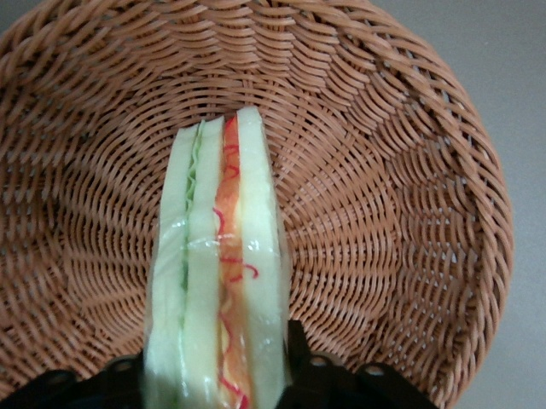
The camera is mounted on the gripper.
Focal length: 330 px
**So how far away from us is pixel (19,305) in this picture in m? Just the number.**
0.195

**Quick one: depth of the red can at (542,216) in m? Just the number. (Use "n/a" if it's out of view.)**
n/a

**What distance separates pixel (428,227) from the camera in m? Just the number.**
0.185

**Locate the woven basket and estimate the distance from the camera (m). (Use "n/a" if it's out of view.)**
(383,214), 0.198m

